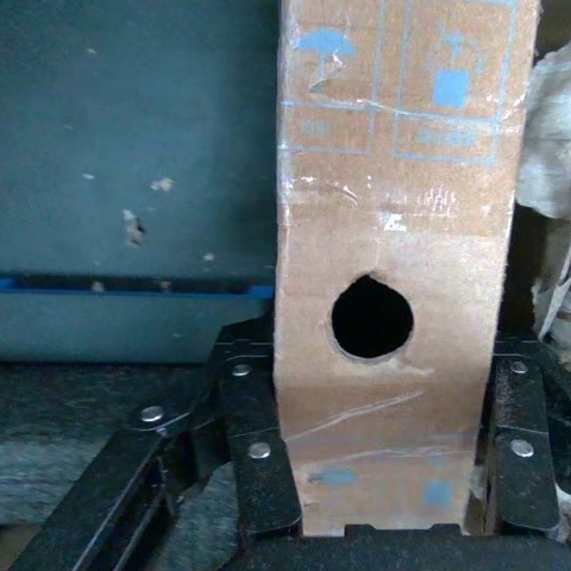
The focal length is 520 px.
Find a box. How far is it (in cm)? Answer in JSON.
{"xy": [391, 237], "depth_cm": 10.7}
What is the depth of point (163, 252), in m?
0.239
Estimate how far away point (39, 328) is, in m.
0.238
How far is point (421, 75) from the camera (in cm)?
10.0
